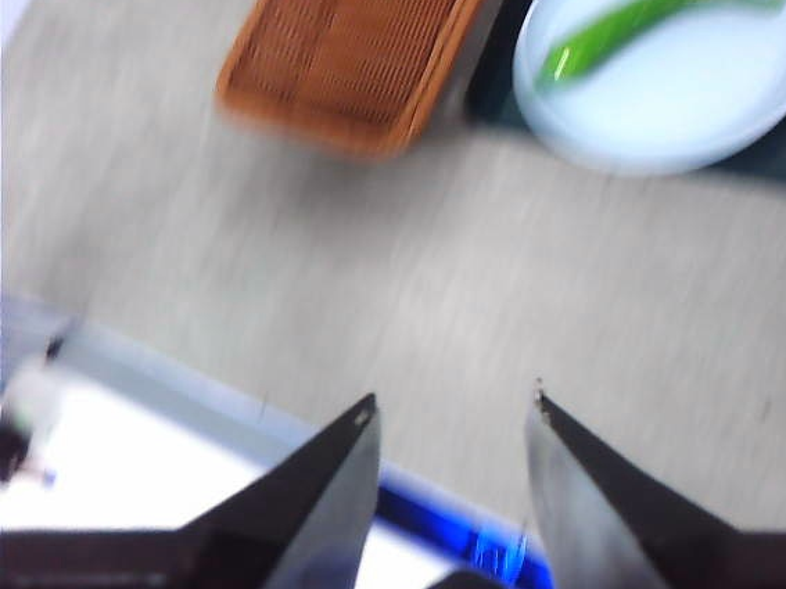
Relative to the TCP, is the pepper @ <652, 15> off to the right?
Answer:
Yep
Forward distance along the tool axis, fingertips to the pepper @ <652, 15>, in inches?
Answer:
I'd say 14.3 inches.
Give the vertical distance between the gripper's pointing direction and the pepper @ <652, 15> in the hand-mounted camera view. In inches, please.
Answer:
Moving 3.6 inches up aligns it.
